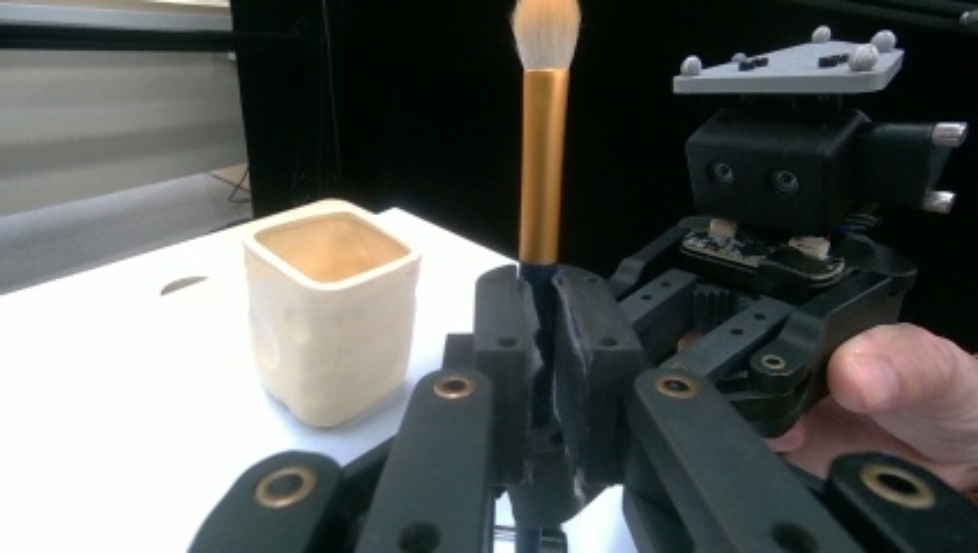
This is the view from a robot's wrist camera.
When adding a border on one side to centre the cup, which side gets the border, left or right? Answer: left
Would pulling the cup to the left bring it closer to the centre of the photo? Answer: no
